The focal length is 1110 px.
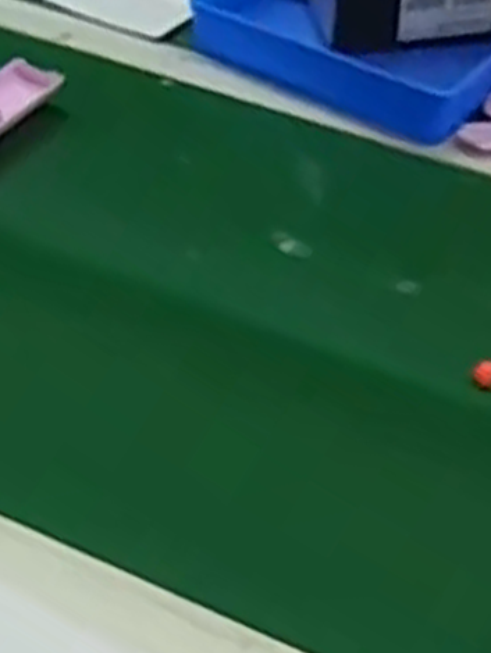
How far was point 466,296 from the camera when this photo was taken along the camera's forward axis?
70.4cm

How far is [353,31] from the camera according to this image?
88.6cm

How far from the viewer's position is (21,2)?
956 mm

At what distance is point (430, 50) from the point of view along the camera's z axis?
35.46 inches

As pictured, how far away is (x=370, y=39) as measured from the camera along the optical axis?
0.892 metres

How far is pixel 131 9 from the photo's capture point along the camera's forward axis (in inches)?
36.96

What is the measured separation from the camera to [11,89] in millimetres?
818
